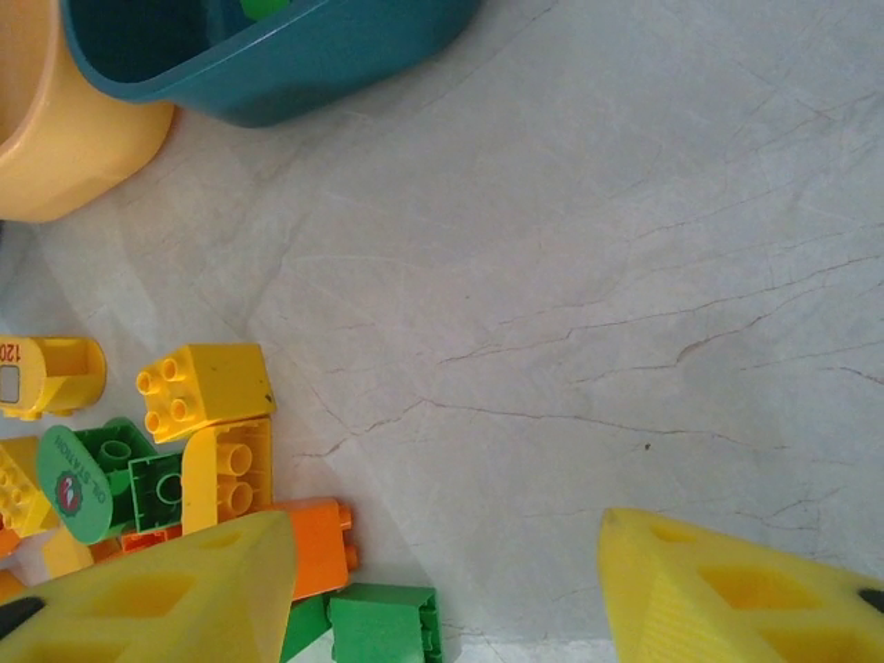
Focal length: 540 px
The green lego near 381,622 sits 19.5 cm from the camera.
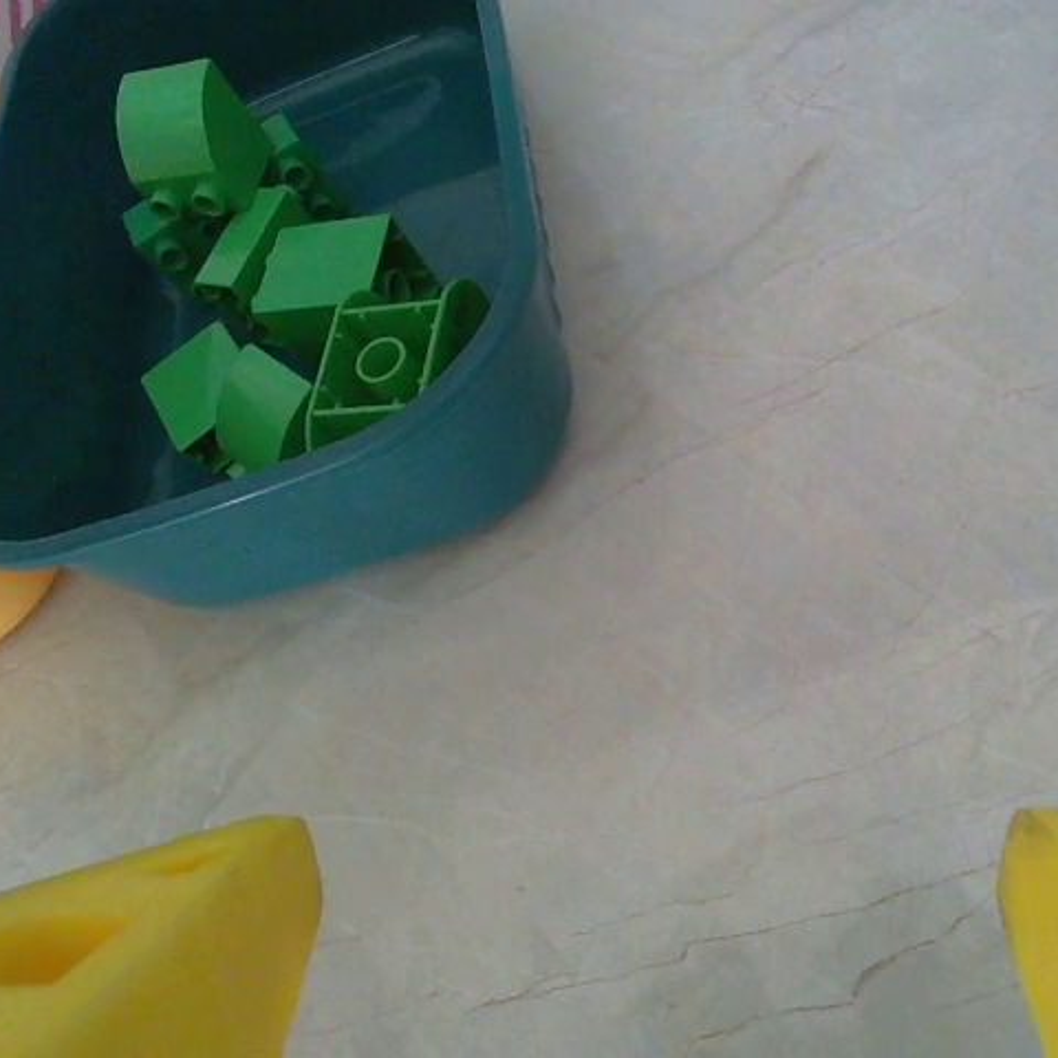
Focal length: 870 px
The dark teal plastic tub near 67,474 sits 24.2 cm from the camera.
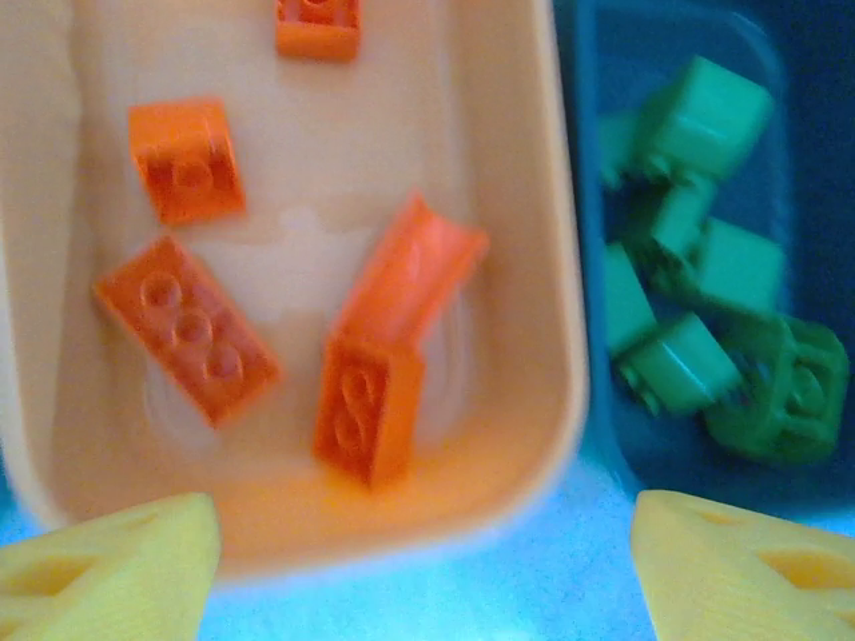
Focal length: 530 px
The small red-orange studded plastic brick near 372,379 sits 18.5 cm from the camera.
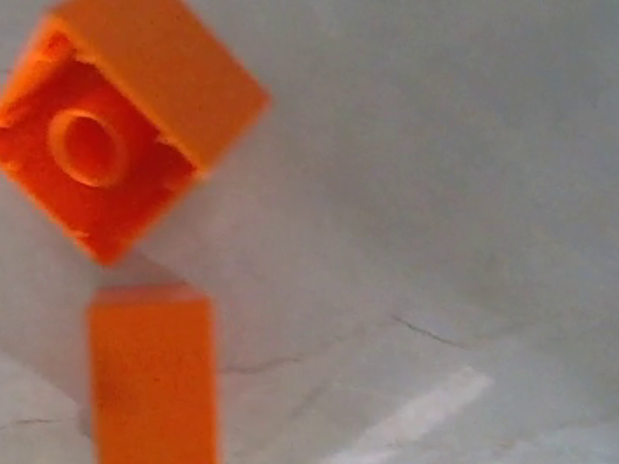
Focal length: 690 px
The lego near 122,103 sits 10.6 cm from the camera.
